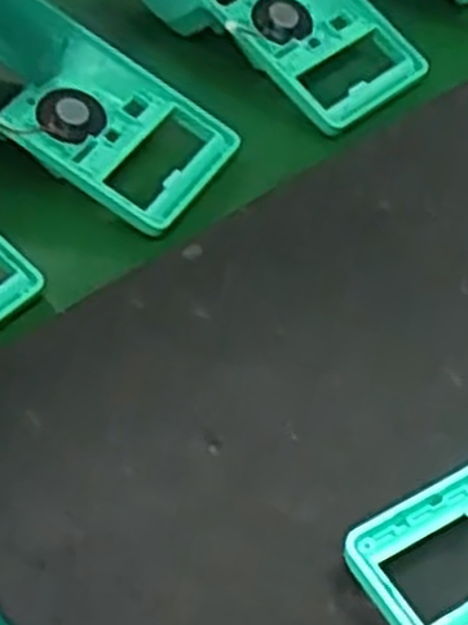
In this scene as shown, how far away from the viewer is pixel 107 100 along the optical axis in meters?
0.514

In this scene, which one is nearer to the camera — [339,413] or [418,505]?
[418,505]

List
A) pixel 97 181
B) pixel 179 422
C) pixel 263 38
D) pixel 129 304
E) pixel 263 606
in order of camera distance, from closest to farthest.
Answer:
1. pixel 263 606
2. pixel 179 422
3. pixel 129 304
4. pixel 97 181
5. pixel 263 38

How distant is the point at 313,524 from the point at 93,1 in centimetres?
39.8

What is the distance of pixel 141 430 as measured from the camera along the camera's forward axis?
0.346 m

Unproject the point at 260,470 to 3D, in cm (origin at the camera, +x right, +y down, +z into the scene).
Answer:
(1.0, 5.7, 33.7)

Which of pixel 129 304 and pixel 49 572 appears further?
pixel 129 304

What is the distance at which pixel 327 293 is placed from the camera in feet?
1.283

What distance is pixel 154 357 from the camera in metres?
0.371

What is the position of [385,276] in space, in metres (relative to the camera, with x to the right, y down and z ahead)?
(0.063, -0.014, 0.395)

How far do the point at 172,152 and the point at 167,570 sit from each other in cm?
26.4

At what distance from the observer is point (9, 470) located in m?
0.334

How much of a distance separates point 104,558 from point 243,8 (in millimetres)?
364

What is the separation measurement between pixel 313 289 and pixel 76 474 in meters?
0.126

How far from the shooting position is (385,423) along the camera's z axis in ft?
1.155

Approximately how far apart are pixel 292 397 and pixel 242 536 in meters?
0.064

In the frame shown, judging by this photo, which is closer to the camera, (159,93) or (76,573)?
(76,573)

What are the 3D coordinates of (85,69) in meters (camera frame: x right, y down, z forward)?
(-0.076, -0.124, 0.511)

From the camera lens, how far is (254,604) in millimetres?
299

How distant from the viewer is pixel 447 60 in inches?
21.69

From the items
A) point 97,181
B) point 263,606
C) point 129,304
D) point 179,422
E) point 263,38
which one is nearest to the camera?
point 263,606

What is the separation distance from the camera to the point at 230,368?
368mm

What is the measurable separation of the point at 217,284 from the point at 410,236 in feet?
0.280
